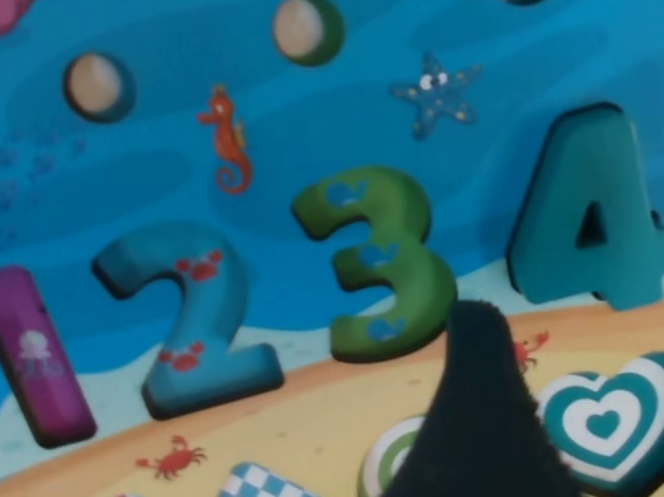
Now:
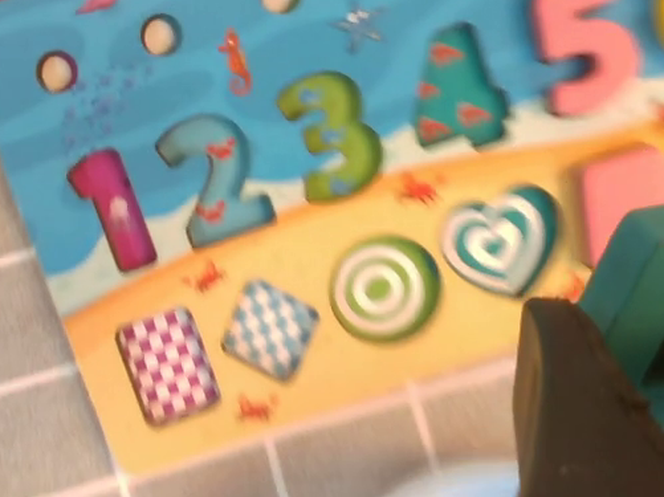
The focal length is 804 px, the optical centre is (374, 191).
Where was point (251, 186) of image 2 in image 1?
[246, 334]
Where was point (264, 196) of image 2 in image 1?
[266, 348]
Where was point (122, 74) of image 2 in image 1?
[33, 149]
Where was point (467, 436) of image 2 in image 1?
out of view
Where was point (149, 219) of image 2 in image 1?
[82, 375]
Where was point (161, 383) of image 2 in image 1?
out of view
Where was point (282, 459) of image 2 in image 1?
out of view
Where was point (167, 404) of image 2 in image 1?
out of view
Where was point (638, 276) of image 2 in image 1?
out of view
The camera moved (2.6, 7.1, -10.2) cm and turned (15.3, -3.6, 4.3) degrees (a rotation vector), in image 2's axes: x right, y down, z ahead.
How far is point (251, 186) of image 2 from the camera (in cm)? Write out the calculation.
Same point in image 1: (246, 334)
Lens distortion: small
With the camera's turn undone = (246, 334) rotated by (-15.3, 3.6, -4.3) degrees = (309, 579)
Disparity in y = 579 - 186 = 393 px
Pixels from centre = 579 - 191 = 388 px
Depth = (focal length * move down - pixels from centre * move ahead) / disparity = (804 * 7.1 - 388 * (-10.2)) / 393 = (5708.4 - (-3957.6)) / 393 = 9666 / 393 = 24.6 cm
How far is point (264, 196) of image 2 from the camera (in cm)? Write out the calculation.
Same point in image 1: (266, 348)
Lens distortion: small
With the camera's turn undone = (266, 348) rotated by (-15.3, 3.6, -4.3) degrees = (331, 594)
Disparity in y = 594 - 196 = 398 px
Pixels from centre = 594 - 191 = 403 px
Depth = (focal length * move down - pixels from centre * move ahead) / disparity = (804 * 7.1 - 403 * (-10.2)) / 398 = (5708.4 - (-4110.6)) / 398 = 9819 / 398 = 24.7 cm
